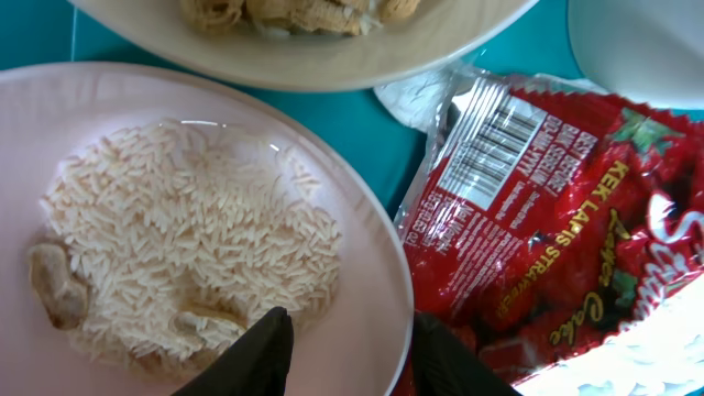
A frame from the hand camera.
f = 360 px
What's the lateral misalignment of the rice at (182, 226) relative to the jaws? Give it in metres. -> 0.051 left
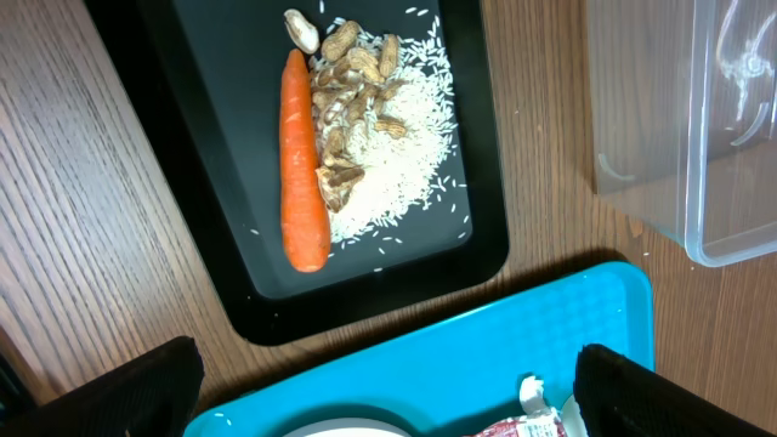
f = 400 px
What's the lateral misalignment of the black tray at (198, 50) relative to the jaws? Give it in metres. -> 0.110 left
